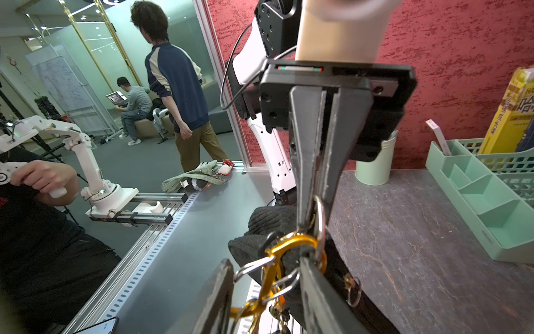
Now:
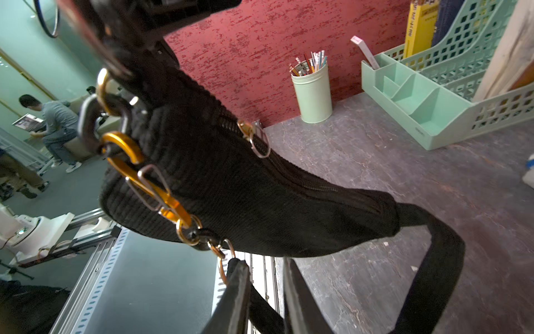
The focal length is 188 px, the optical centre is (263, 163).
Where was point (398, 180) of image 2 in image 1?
[453, 279]
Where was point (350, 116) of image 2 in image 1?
[407, 190]
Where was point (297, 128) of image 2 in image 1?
[349, 183]
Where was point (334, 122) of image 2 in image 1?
[389, 191]
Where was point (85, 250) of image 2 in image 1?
[139, 225]
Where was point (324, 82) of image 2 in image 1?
[389, 151]
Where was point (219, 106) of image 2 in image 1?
moved
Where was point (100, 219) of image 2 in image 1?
[158, 203]
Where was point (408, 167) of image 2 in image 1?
[466, 269]
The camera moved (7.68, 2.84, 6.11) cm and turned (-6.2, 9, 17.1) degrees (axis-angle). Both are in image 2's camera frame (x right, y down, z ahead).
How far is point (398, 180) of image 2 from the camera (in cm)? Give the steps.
Match in image 1: (453, 279)
Lens distortion: small, but non-square pixels can throw off triangulation
Depth ≈ 40.2 cm
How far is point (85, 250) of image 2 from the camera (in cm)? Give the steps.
Match in image 1: (139, 225)
Lens distortion: small
Corrected for the turn = (139, 225) rotated by (6.2, -9, -17.1) degrees = (122, 249)
Shift in x = 122 − 85 = 37 px
Pixels from centre = 122 − 263 = -141 px
Depth = (focal length × move right − pixels from centre × move ahead) ÷ shift = (188 × 7.68 − (-141) × 6.11) ÷ 37 = (1443.84 − (-861.51)) ÷ 37 = 2305.35 ÷ 37 = 62.3 cm
